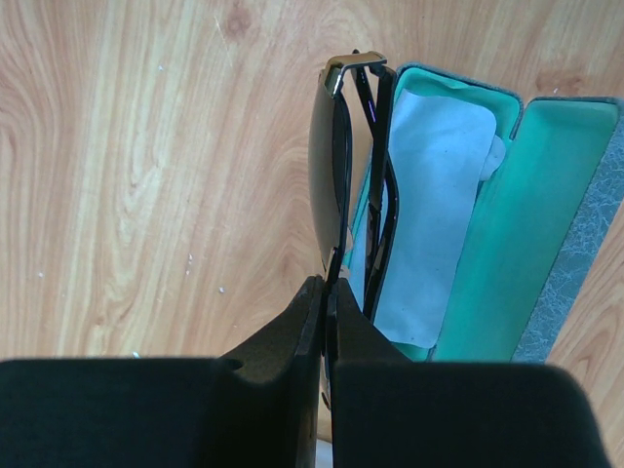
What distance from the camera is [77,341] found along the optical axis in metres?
0.263

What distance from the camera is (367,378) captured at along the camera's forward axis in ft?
0.105

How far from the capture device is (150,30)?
0.687ft

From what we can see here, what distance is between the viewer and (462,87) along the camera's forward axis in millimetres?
198

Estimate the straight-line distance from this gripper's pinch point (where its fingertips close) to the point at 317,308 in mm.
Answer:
40

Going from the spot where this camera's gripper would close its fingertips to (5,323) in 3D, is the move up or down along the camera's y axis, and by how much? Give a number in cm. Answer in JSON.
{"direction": "down", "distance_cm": 3.4}

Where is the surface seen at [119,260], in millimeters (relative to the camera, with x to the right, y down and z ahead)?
(-108, 15, 246)

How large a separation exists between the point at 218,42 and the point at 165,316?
0.156 m

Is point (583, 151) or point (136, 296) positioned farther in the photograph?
point (136, 296)

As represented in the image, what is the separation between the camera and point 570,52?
203mm

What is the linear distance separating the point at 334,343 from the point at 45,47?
21.7cm

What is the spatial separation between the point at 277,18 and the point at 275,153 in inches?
2.59

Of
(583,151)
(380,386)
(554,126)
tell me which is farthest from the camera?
(554,126)

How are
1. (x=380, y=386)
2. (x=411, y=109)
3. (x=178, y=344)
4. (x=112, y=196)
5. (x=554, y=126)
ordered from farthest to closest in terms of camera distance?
1. (x=178, y=344)
2. (x=112, y=196)
3. (x=411, y=109)
4. (x=554, y=126)
5. (x=380, y=386)

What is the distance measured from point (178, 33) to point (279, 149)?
0.073 meters

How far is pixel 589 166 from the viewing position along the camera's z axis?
14.4 centimetres

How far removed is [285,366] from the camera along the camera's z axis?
0.072 meters

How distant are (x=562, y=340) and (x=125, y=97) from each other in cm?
29.0

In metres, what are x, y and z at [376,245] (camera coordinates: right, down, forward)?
(0.024, 0.004, 0.151)

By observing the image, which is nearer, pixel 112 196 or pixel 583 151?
pixel 583 151

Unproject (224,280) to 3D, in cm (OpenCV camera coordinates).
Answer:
(-5.0, 2.7, 24.8)

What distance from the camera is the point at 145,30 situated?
0.209 metres

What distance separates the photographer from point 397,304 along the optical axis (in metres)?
0.235

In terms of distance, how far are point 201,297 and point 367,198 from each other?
11.3cm

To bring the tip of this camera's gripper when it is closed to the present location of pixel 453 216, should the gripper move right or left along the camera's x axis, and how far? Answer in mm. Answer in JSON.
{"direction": "right", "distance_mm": 69}

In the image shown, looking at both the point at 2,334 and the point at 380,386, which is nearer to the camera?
the point at 380,386

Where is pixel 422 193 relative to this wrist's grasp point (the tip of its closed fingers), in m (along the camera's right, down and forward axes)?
(0.051, -0.039, 0.062)
